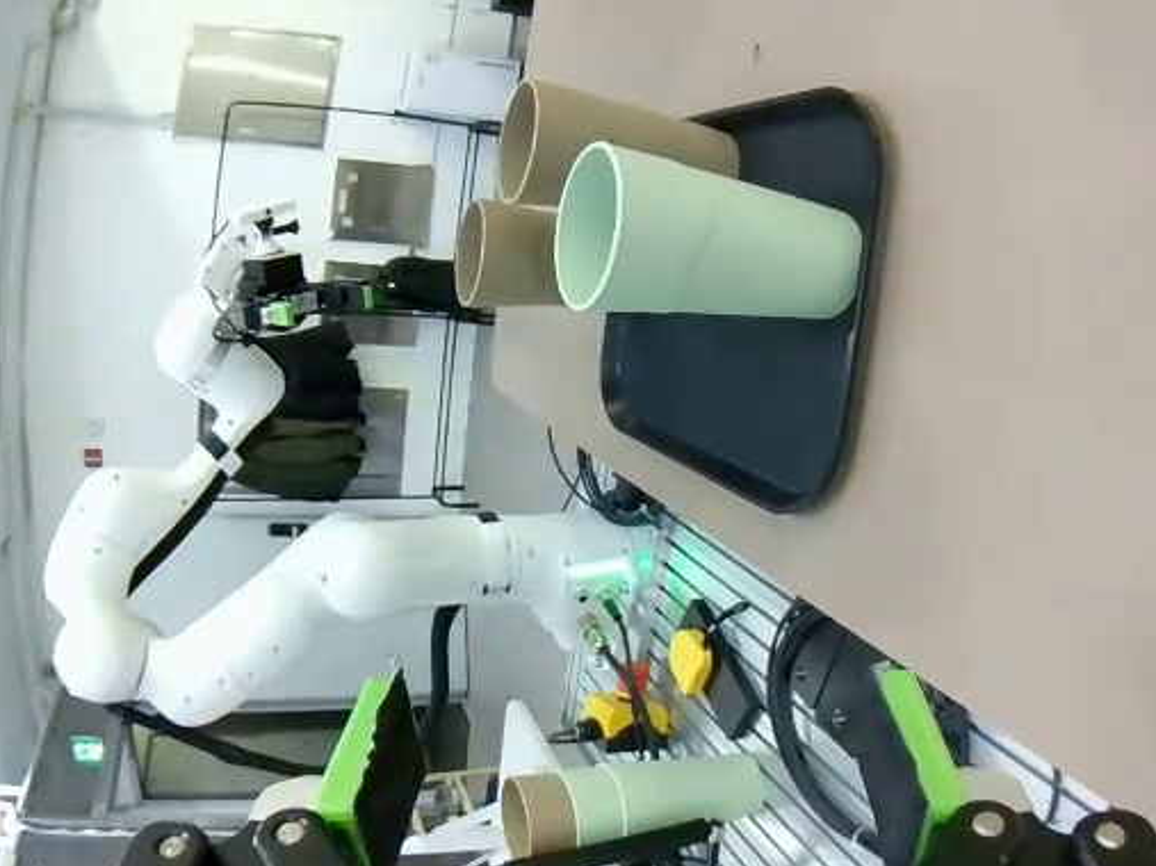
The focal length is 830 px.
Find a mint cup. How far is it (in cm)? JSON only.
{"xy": [662, 235], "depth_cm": 38.2}
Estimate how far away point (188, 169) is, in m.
3.658
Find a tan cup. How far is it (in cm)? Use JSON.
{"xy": [550, 121], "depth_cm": 49.0}
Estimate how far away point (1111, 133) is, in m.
0.296
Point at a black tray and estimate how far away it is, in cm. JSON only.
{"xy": [742, 399], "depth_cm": 56.5}
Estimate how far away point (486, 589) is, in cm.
96.8
